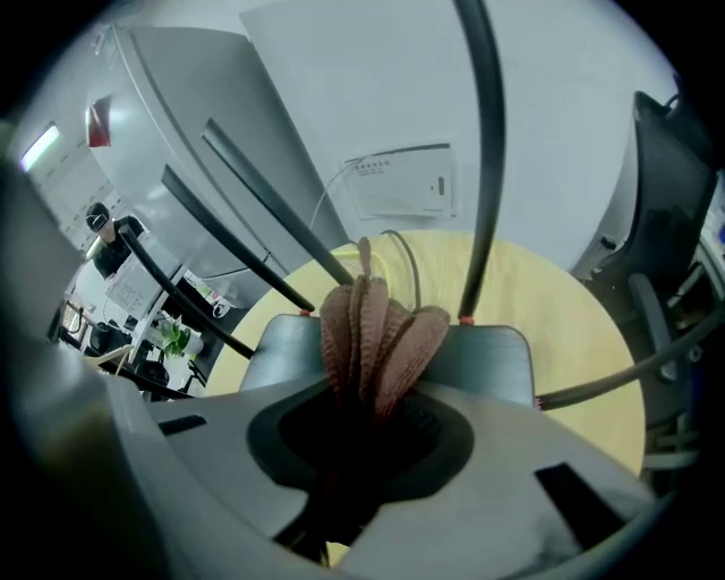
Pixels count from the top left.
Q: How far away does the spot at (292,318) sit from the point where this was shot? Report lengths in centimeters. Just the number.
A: 17.7
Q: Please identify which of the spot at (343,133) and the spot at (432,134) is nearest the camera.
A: spot at (432,134)
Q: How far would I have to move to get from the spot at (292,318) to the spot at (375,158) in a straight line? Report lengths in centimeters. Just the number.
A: 45.8
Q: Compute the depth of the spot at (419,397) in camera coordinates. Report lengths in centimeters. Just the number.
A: 7.0
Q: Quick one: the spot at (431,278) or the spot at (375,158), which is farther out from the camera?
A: spot at (375,158)
